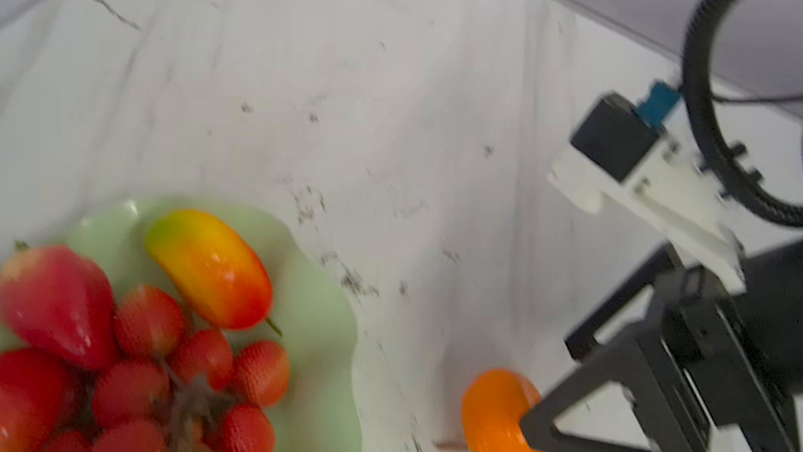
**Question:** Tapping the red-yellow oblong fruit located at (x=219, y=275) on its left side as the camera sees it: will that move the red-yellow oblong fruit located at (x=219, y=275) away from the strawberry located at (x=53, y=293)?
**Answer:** yes

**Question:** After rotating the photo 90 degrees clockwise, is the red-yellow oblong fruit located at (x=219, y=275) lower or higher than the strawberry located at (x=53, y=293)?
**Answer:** lower

